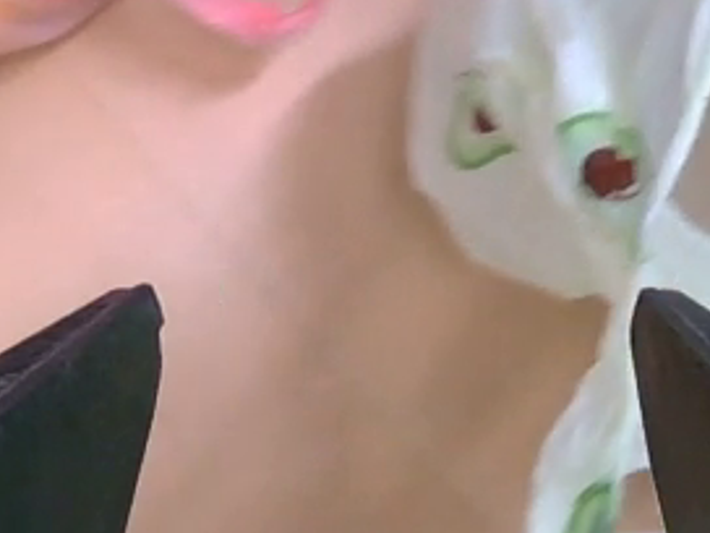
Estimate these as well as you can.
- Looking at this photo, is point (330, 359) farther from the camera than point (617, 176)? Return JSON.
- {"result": true}
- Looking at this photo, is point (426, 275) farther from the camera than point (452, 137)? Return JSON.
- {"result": true}
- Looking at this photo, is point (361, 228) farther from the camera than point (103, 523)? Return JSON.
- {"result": true}
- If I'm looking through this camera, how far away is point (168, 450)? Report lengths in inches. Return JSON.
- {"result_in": 17}
